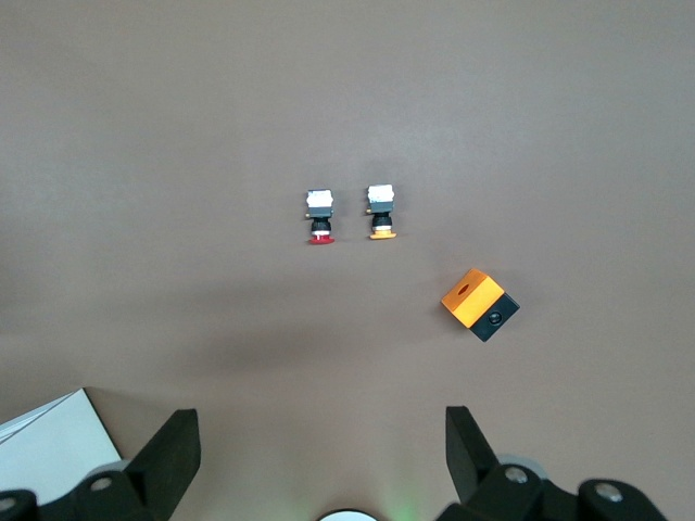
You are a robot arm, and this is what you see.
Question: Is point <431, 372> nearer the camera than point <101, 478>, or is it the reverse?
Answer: Point <101, 478>.

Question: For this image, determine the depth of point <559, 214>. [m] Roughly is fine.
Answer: 0.63 m.

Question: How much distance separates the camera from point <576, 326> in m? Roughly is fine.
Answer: 0.66 m.

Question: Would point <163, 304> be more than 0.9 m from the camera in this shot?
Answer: No.

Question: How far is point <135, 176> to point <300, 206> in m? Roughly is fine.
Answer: 0.25 m.

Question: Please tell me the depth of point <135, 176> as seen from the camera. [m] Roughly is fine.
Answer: 0.62 m.

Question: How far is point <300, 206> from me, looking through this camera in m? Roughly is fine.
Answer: 0.63 m.

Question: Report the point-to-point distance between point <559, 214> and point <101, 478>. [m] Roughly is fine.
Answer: 0.66 m.

